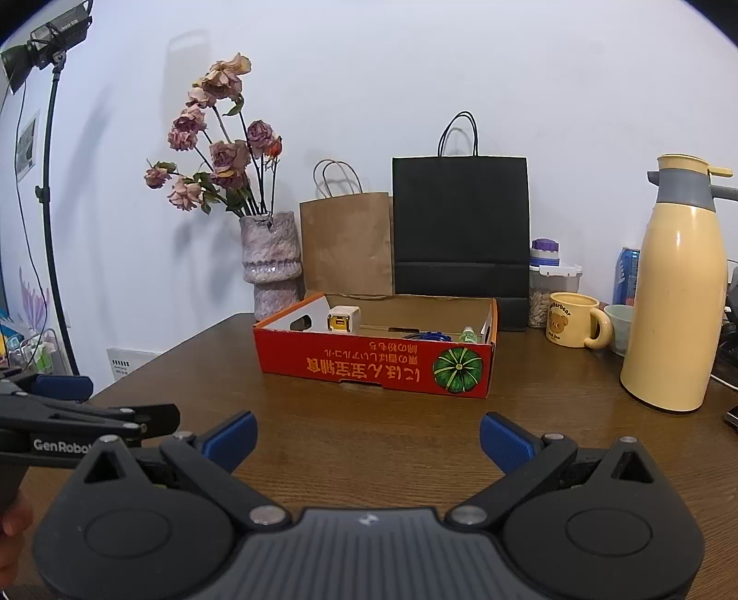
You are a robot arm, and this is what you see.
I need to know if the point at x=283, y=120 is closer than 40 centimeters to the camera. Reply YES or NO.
NO.
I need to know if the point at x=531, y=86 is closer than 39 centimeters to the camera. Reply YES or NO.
NO.
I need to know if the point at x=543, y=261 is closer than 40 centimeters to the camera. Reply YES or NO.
NO.
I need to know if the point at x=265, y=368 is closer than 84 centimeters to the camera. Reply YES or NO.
YES.
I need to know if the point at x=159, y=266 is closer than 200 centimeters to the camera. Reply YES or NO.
YES.
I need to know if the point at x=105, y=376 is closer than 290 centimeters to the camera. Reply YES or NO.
YES.
